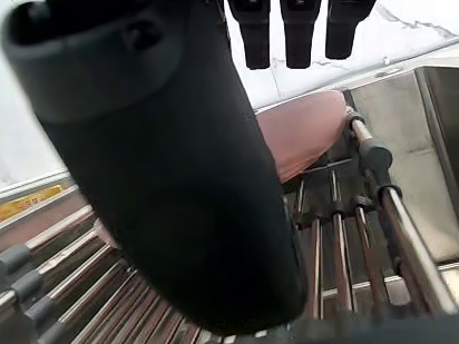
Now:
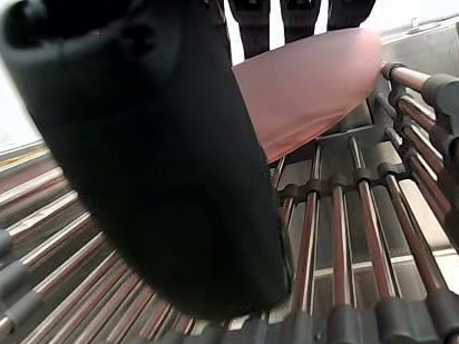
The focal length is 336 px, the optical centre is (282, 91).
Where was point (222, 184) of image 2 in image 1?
on the gripper
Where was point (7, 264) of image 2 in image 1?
[38, 298]
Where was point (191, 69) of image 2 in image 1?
on the gripper
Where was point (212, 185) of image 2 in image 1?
on the gripper
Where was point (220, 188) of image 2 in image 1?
on the gripper
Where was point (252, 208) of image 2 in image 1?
on the gripper
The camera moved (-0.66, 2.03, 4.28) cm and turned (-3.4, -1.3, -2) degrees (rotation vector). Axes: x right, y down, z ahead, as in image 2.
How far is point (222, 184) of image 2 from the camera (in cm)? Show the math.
In image 1: it moves with the camera, so can't triangulate
Depth ~ 6.3 cm
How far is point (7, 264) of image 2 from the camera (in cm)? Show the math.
In image 1: (38, 298)
Lens distortion: small
Without the rotation = (38, 298) rotated by (3.4, 1.3, 2) degrees = (51, 260)
Parallax in x = 51 - 7 = 44 px
Pixels from centre = 51 - 282 = -231 px
Depth = (focal length * move right - pixels from centre * move ahead) / parallax = (336 * (-0.66) - (-231) * 4.28) / 44 = (-221.76 - (-988.68)) / 44 = 766.92 / 44 = 17.4 cm
